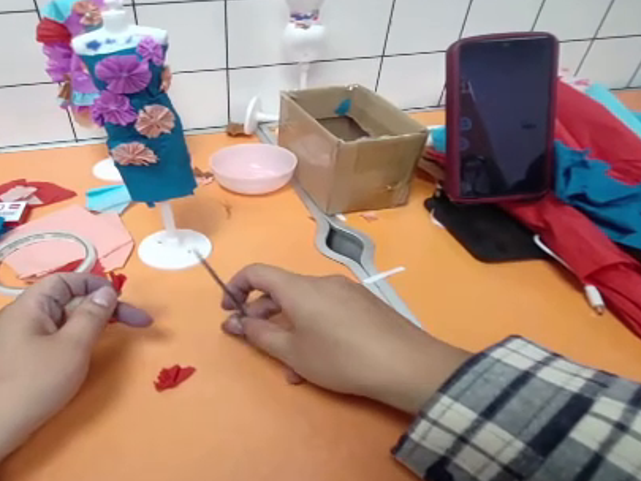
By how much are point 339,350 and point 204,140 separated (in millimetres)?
434

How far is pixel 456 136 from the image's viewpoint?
41.2cm

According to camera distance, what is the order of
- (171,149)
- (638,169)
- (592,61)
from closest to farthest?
1. (171,149)
2. (638,169)
3. (592,61)

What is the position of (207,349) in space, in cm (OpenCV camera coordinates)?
(-7.6, 9.5, 33.0)

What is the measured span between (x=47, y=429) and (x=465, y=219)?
0.38 metres

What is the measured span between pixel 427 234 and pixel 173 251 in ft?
0.73

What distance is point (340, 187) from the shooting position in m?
0.44

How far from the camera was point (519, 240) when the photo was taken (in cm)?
45.2

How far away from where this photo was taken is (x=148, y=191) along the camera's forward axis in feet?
1.09

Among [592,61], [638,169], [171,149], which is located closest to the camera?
[171,149]

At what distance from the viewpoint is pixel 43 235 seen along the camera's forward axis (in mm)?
399

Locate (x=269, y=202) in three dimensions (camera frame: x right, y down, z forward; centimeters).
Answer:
(-5.2, -4.9, 48.4)

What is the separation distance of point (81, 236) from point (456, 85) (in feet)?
1.14

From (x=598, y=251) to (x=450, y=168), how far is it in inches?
4.92

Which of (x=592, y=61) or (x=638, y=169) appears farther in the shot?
(x=592, y=61)

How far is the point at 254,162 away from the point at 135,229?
15.6 cm

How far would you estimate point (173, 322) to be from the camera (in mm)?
351

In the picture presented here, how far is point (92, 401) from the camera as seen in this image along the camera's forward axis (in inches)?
11.37

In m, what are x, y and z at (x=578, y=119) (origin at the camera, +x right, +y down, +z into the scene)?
(0.233, -0.152, 0.512)

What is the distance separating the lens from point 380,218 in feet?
1.58

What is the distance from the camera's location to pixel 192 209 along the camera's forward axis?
0.46m
